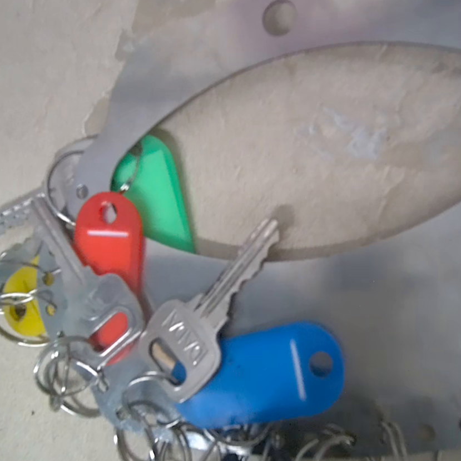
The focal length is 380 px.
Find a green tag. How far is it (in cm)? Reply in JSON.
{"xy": [153, 192], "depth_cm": 11.4}
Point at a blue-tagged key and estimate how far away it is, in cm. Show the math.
Pixel: (279, 379)
Opposite edges: (208, 382), (343, 363)
Apparent size = √((343 - 208)² + (382 - 363)²) = 136 px
Real size ≈ 3.5 cm
Distance = focal length × real size / apparent size = 380 × 3.5 / 136 = 9.8 cm
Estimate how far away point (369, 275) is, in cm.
9.7
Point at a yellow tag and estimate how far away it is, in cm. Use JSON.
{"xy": [23, 314], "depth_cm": 12.8}
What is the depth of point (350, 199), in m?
0.103
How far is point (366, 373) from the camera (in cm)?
9.6
